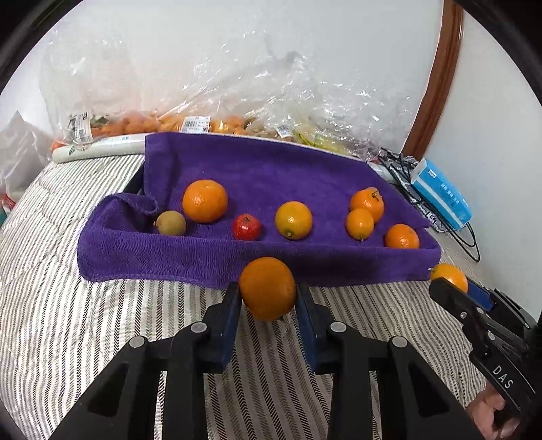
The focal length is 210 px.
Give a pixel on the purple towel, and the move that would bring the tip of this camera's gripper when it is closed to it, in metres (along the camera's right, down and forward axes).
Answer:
(257, 176), offset (-0.013, -0.110, 0.129)

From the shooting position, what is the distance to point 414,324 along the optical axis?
5.86 inches

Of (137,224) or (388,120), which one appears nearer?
(137,224)

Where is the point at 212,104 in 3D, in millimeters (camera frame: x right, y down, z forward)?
(-103, -244, 322)

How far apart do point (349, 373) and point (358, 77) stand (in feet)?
1.889

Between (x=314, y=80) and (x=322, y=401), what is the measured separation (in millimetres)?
521

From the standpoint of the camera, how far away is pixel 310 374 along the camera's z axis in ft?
0.364

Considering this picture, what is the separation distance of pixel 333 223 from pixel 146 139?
253 millimetres

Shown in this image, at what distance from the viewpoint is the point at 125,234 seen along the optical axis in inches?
4.44

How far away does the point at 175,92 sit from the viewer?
298 millimetres

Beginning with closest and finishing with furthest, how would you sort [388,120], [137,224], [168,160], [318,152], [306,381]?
[306,381], [137,224], [168,160], [318,152], [388,120]

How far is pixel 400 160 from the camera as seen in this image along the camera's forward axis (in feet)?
1.226

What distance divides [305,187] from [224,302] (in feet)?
0.684

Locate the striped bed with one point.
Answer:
(68, 321)

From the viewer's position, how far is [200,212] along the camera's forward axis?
0.548 feet

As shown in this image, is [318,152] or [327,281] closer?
[327,281]

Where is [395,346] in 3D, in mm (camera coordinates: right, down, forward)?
(50, 44, 61)

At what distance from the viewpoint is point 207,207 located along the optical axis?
168 millimetres

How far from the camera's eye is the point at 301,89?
33.6 centimetres
